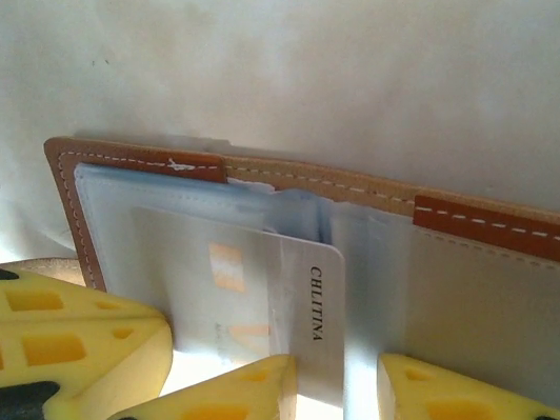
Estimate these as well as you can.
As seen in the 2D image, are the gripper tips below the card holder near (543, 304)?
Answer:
Yes.
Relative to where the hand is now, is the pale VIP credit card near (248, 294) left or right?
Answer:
Left, I think.
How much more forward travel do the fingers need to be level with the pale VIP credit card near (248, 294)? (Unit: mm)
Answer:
Looks like 7 millimetres.
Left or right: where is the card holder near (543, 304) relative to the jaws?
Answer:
I'd say right.
